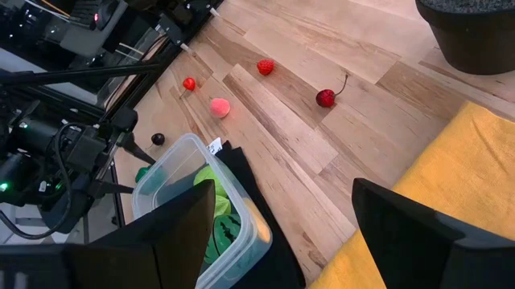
In the end effector frame, what up/down move lines me up with the red strawberry at (265,64)?
Answer:
up: 3.1 cm
